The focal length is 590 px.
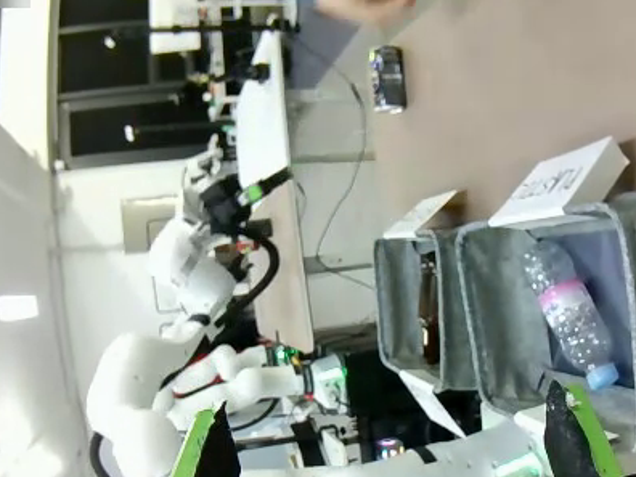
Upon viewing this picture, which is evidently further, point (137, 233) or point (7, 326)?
point (137, 233)

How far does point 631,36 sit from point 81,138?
4764 mm

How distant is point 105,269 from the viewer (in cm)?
454.9

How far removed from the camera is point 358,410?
5.461 feet

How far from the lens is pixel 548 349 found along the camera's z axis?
2.028 ft

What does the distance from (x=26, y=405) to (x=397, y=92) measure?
3350 mm

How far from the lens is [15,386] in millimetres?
3222

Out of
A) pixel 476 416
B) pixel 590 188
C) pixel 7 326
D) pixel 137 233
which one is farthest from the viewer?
pixel 137 233

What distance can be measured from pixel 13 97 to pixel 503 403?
4.819 m

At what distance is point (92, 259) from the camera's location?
14.890ft

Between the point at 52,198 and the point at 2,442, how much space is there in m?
2.260

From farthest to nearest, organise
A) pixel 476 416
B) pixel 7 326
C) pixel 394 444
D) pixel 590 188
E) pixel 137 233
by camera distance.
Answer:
pixel 137 233 > pixel 7 326 > pixel 394 444 > pixel 476 416 > pixel 590 188

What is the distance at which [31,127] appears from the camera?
14.290ft

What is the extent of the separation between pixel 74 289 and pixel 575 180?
4628 millimetres

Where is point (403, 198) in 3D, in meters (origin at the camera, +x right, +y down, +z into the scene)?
(0.158, -0.076, 1.076)

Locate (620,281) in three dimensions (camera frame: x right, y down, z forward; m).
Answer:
(0.286, 0.038, 0.504)

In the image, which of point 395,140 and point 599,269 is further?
point 395,140

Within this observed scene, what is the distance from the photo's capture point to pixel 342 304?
204.7cm

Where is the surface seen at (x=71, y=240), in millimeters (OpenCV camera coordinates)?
(-2017, -10, 4514)

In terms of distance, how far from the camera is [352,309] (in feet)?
6.739

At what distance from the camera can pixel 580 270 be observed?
0.564 metres

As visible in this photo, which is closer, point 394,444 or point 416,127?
point 416,127

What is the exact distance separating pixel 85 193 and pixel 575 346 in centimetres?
458.2
